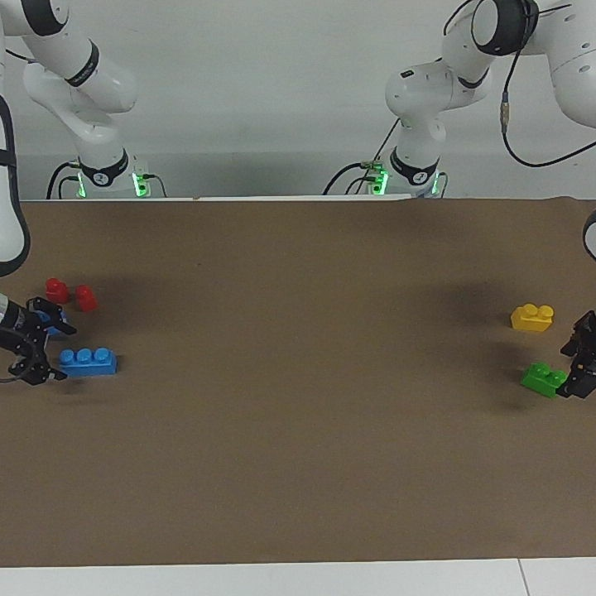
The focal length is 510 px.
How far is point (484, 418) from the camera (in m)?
0.923
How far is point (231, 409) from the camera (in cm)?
92.9
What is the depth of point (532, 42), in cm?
80.6
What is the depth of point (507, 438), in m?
0.904
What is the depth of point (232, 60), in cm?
161.1
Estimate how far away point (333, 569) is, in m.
0.777
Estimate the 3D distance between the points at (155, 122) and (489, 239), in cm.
118.6
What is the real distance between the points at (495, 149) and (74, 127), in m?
1.533
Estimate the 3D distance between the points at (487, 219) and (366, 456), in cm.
67.0
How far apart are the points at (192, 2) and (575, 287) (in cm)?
126.7
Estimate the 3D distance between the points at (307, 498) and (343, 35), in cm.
136.0
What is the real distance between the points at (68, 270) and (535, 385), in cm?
97.4
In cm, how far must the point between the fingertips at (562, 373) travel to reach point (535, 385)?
6.2
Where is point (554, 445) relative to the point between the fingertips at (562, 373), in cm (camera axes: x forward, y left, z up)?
-0.2, 1.6, -12.7
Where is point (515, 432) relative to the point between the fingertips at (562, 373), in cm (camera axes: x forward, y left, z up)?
0.7, 8.0, -10.6
